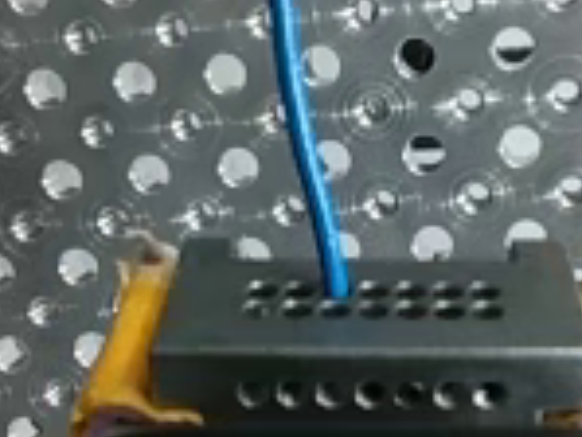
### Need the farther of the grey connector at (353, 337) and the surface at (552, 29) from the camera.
The surface at (552, 29).

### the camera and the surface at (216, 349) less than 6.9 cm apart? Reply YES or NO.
NO.

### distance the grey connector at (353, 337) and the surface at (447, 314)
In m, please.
0.011 m.

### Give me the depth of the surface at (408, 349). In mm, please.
112 mm.

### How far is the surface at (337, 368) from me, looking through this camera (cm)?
11.3 cm.

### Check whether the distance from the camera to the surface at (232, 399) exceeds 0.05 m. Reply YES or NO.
YES.

